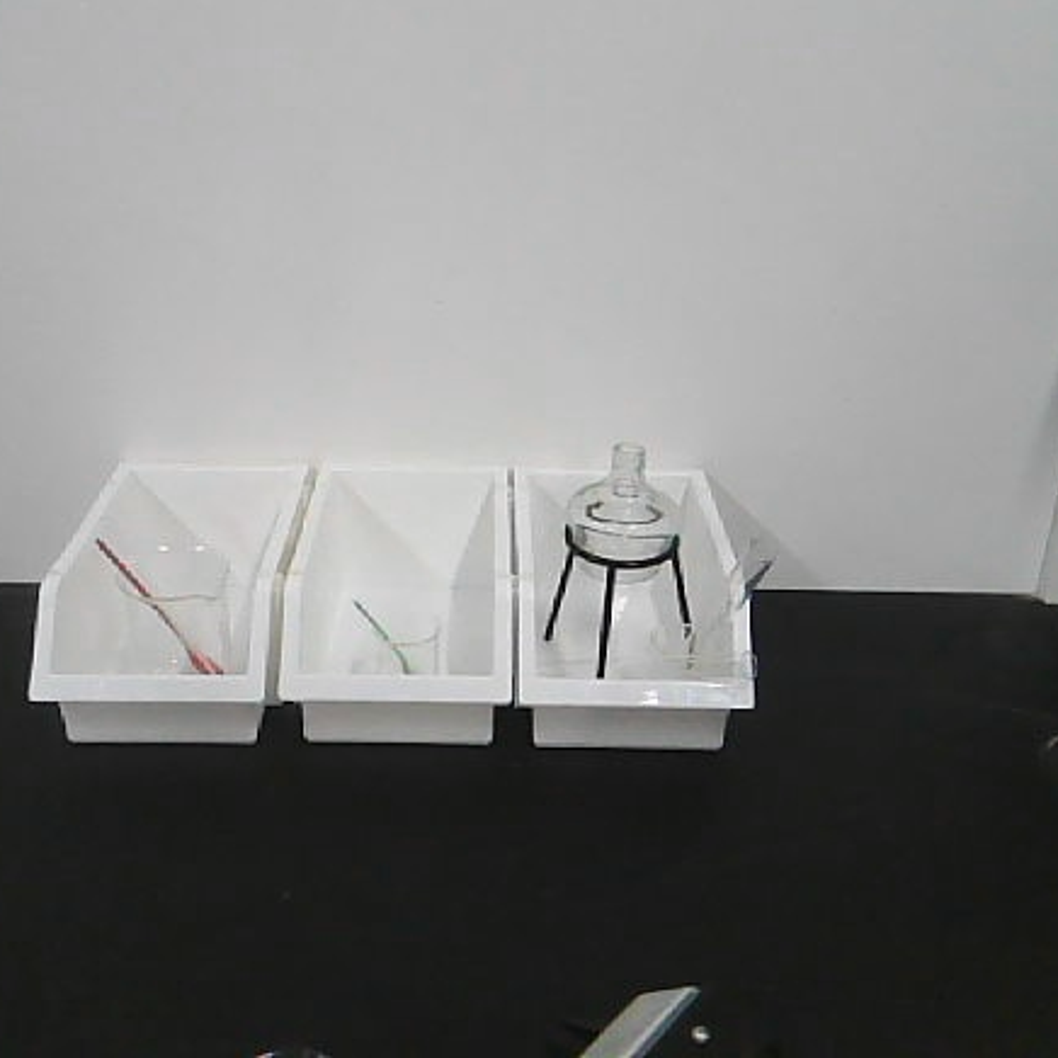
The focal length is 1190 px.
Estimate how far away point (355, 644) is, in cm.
93.5
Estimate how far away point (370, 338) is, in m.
0.93
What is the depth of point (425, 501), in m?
0.97
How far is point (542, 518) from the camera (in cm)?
97.0
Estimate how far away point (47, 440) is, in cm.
97.1
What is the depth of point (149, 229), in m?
0.90
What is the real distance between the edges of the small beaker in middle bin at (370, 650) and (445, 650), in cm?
5.8
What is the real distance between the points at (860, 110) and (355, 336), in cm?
40.6
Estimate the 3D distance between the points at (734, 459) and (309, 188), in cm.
39.4
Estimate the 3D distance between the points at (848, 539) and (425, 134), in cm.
47.5
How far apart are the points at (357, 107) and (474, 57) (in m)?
0.09
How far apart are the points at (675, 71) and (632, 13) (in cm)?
5.0
